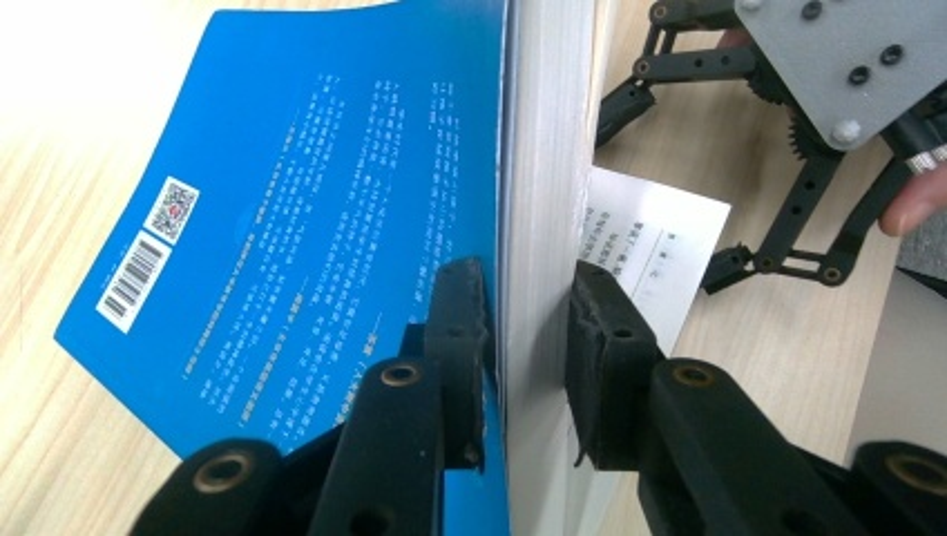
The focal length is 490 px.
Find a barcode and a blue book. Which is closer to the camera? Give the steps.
Barcode: pixel (119, 307), depth ≈ 24.5 cm
Blue book: pixel (273, 249), depth ≈ 21.9 cm
Depths: 21.9 < 24.5
Closer: blue book
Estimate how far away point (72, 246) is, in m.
0.26
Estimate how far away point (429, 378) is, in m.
0.07
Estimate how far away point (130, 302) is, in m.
0.24
